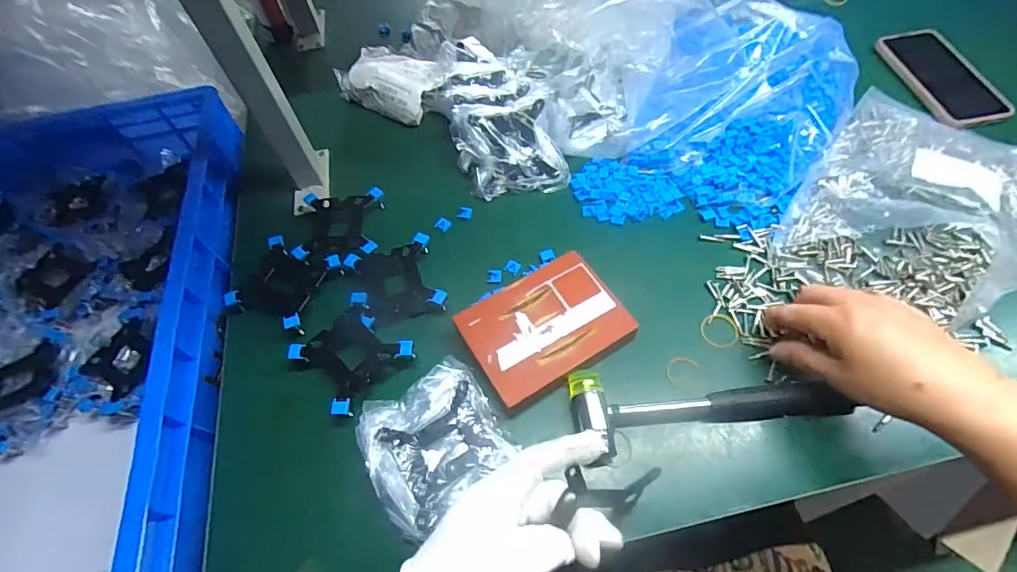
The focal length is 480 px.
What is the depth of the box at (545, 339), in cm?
44.5
